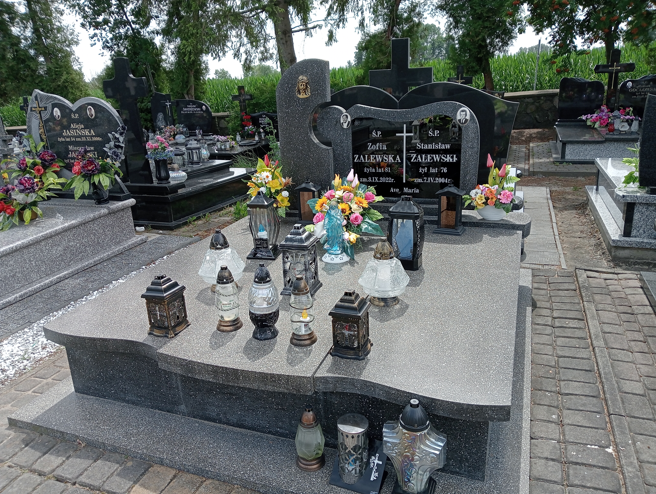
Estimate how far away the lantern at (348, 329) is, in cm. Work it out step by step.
Endpoints: (353, 290), (358, 360)
Actual span ≈ 25.5 cm
Apparent span = sqrt((358 - 353)^2 + (360 - 290)^2) = 70 px
Focal length ≈ 530 px
Depth = focal length * actual span / apparent span = 530 * 25.5 / 70 = 193.1 cm
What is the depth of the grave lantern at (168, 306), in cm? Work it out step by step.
Endpoints: (165, 274), (165, 337)
Actual span ≈ 27.2 cm
Apparent span = 337 - 274 = 63 px
Depth = focal length * actual span / apparent span = 530 * 27.2 / 63 = 228.8 cm
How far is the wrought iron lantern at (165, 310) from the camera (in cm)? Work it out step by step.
Endpoints: (165, 274), (165, 337)
Actual span ≈ 27.2 cm
Apparent span = 337 - 274 = 63 px
Depth = focal length * actual span / apparent span = 530 * 27.2 / 63 = 228.8 cm
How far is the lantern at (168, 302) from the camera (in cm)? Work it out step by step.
Endpoints: (165, 274), (165, 336)
Actual span ≈ 27.1 cm
Apparent span = 336 - 274 = 62 px
Depth = focal length * actual span / apparent span = 530 * 27.1 / 62 = 231.7 cm
